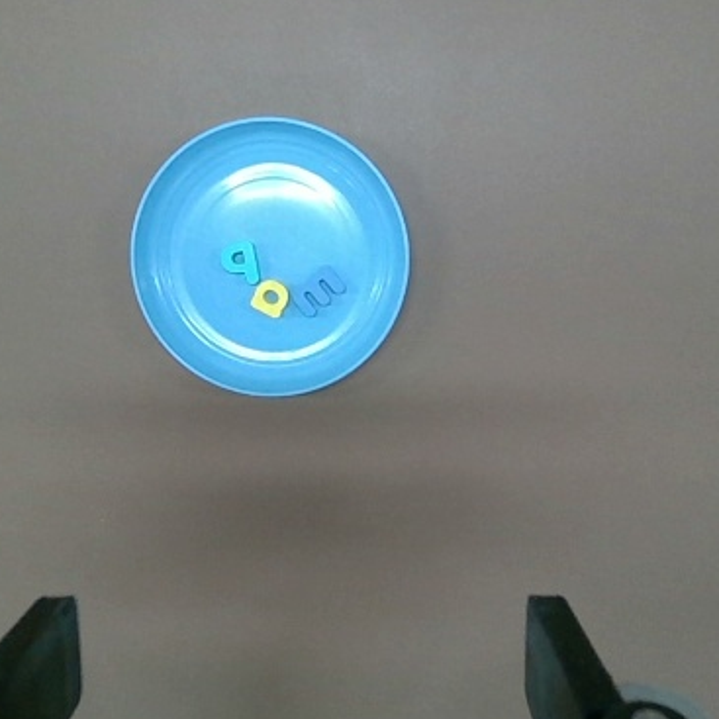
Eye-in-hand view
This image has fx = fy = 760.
- TCP line-up move for the blue plate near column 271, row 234: Left by 2.0 inches, then up by 3.7 inches
- the blue plate forward distance from tips along the tool axis: 15.8 inches
